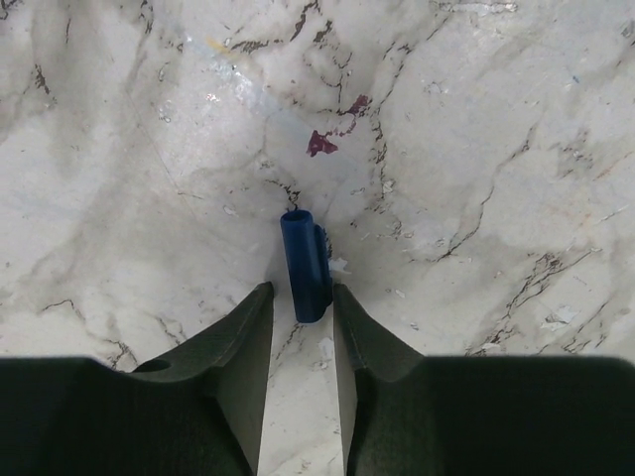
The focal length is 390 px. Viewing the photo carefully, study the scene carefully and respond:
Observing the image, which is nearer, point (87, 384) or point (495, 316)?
point (87, 384)

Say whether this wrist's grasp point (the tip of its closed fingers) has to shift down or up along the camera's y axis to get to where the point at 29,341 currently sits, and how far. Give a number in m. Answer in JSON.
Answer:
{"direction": "down", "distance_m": 0.024}

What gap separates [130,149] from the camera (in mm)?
125

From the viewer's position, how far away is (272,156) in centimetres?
12.6

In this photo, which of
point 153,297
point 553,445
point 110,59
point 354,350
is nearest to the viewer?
point 553,445

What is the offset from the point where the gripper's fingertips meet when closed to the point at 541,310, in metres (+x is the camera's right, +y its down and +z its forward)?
(0.096, 0.009, 0.007)

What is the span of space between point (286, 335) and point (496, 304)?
0.086m

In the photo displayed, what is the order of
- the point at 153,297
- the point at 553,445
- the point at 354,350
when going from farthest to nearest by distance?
the point at 153,297 > the point at 354,350 > the point at 553,445

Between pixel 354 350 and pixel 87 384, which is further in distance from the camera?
pixel 354 350

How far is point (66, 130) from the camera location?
12.2cm

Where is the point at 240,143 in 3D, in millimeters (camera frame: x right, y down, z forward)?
(-26, -32, 124)

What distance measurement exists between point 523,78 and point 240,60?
84mm

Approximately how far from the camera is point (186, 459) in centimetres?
6.1

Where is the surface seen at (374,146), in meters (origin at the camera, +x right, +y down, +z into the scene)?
(0.017, -0.031, 0.124)

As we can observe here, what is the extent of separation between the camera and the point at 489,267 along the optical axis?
146 mm

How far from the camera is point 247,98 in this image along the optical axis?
0.385 feet

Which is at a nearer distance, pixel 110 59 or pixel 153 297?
pixel 110 59

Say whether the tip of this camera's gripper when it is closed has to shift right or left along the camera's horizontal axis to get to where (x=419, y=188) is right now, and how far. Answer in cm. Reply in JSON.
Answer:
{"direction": "right", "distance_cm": 4.0}

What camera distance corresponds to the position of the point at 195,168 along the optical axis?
0.420ft

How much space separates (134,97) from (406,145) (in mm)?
85

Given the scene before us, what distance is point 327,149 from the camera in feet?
0.410

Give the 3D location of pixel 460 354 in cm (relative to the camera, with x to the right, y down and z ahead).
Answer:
(6.1, 4.8, 16.7)

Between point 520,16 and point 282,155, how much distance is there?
0.258ft

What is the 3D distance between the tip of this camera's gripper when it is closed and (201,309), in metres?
0.043

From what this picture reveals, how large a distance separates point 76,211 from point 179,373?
0.324ft

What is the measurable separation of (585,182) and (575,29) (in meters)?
0.049

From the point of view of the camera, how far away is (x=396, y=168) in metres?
0.128
